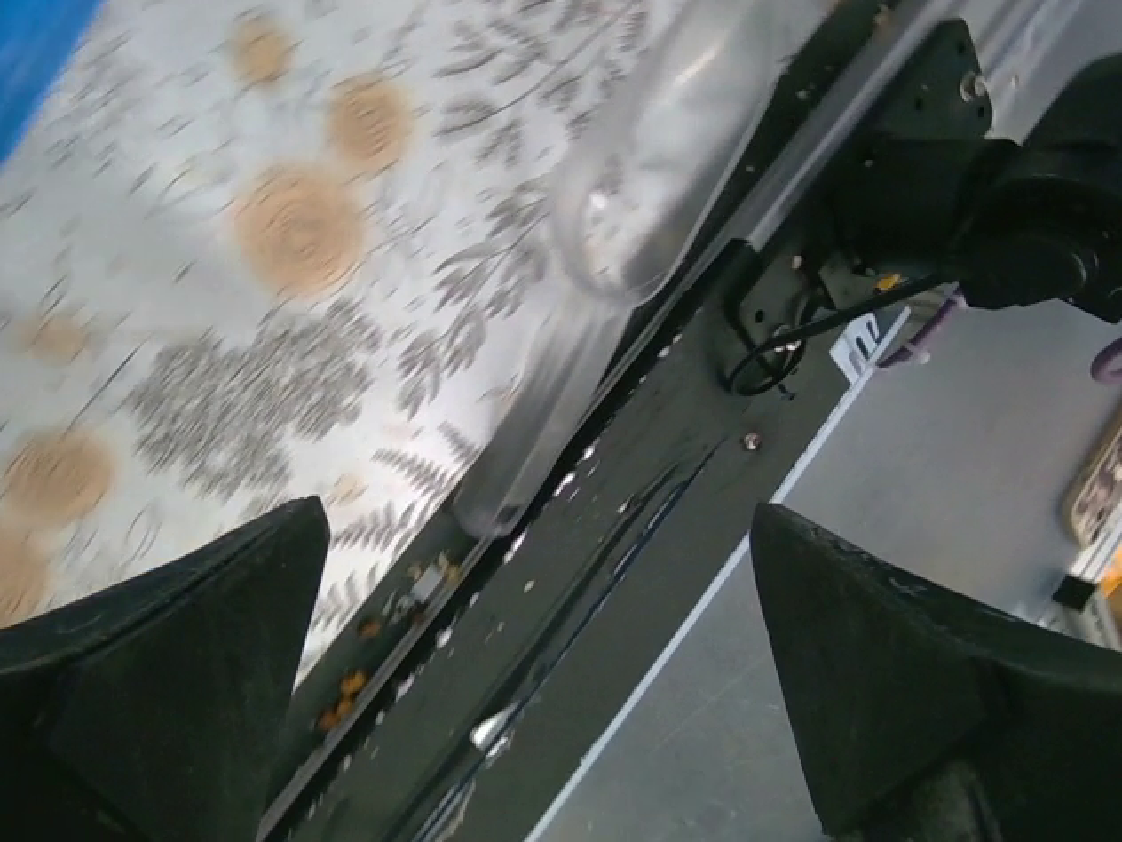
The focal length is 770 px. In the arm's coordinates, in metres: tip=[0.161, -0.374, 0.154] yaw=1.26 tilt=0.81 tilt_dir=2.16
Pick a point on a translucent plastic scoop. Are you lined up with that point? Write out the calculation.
Translucent plastic scoop: at (641, 174)
Where the gripper would land if lowered straight down: (311, 383)
Error right in the image ≈ 0.141 m
Error up in the image ≈ 0.072 m
Image right, in the arm's axes = (cos(yaw), sin(yaw)) = (cos(1.26), sin(1.26)) = (0.306, 0.952)
Image up, in the arm's axes = (-sin(yaw), cos(yaw)) = (-0.952, 0.306)
Move = error right × image right + error up × image up = 0.141 × (0.306, 0.952) + 0.072 × (-0.952, 0.306) = (-0.025, 0.156) m
Target = tip + move = (0.161, -0.374) + (-0.025, 0.156) = (0.136, -0.218) m
Length of the move = √((-0.025)² + 0.156²) = 0.158 m
Lined up (within 0.02 m)? 0.158 ≥ 0.02, so no
